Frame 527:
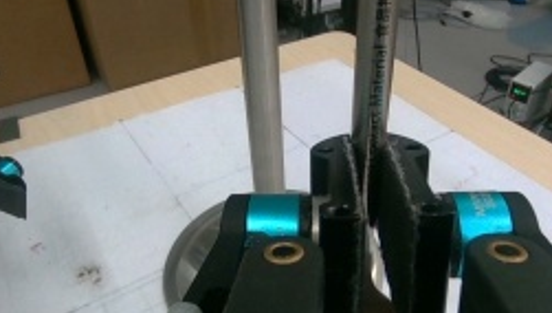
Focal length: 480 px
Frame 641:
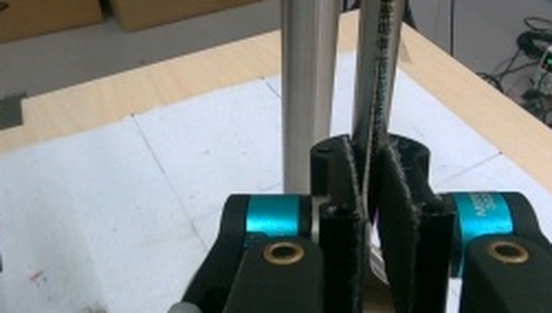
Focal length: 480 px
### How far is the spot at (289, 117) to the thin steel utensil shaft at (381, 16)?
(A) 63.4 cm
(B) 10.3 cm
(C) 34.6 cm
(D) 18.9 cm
B

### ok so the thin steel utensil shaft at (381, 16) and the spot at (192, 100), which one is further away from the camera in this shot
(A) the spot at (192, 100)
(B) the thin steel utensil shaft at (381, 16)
A

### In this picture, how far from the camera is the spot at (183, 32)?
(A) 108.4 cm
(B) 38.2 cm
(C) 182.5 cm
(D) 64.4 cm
C

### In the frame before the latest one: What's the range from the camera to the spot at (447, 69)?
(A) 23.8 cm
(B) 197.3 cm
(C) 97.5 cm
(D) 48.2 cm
B

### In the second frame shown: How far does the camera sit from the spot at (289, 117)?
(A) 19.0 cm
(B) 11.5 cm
A

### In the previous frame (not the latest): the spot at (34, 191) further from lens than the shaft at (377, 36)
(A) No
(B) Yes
B

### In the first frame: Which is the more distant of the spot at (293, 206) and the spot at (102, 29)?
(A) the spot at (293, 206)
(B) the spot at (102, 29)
B

